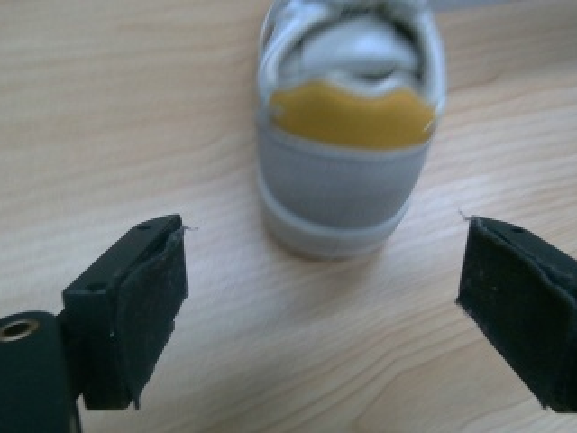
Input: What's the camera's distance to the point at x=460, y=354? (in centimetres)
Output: 14.1 centimetres.
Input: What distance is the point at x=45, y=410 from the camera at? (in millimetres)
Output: 49 millimetres.
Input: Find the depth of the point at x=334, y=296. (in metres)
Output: 0.148 metres.
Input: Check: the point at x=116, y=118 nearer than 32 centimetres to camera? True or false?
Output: True.
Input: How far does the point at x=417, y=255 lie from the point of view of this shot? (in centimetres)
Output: 16.0 centimetres.
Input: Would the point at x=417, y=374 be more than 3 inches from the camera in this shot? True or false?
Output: True.
